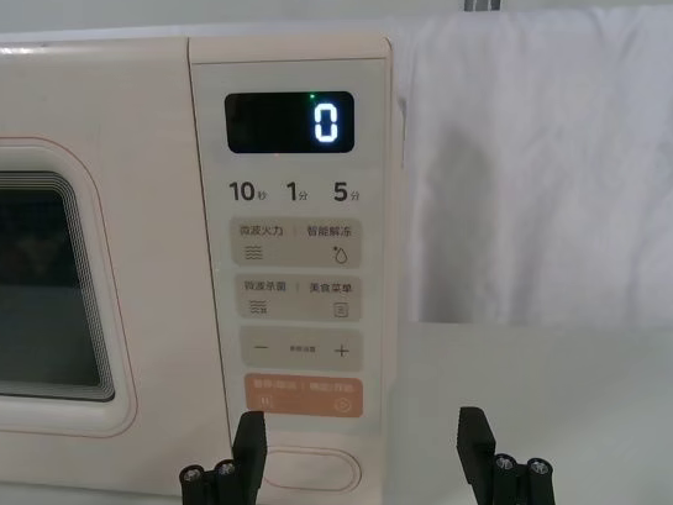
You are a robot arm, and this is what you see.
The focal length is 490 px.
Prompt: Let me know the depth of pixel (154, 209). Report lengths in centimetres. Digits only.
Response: 21.8

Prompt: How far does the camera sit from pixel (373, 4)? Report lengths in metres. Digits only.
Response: 0.687

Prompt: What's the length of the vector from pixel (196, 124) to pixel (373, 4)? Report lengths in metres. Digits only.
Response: 0.578

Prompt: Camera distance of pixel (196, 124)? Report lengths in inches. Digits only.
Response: 8.0

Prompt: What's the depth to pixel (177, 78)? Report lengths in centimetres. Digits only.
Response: 19.8

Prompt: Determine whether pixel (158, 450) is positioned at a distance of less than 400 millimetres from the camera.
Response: Yes.

